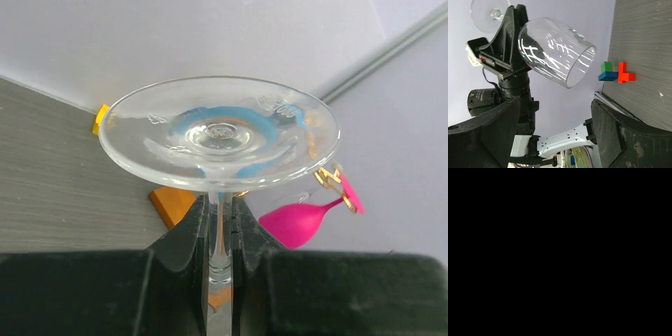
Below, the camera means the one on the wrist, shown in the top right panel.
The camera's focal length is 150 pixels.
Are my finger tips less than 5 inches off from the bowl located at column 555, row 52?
yes
